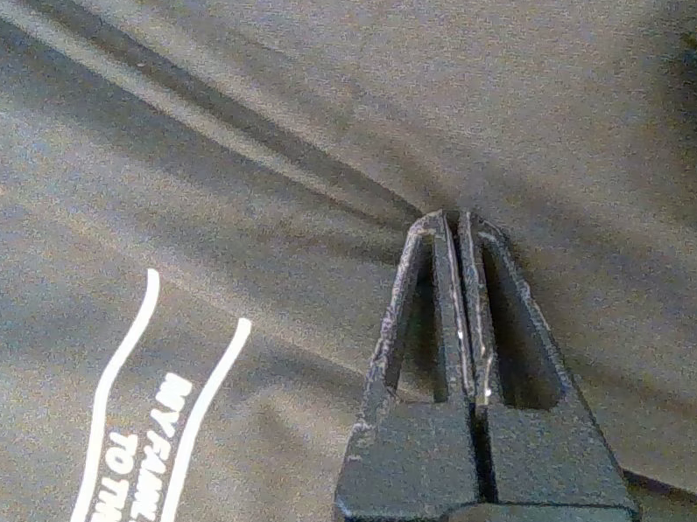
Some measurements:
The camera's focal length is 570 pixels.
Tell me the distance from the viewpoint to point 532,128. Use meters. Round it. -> Approx. 0.11 meters.
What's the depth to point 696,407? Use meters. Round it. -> Approx. 0.10 meters.
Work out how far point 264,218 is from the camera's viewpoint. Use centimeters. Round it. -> Approx. 13 centimeters.
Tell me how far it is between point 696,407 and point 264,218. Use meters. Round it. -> Approx. 0.10 meters.
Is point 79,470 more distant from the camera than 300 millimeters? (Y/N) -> N.
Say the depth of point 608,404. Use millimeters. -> Approx. 108 millimeters.
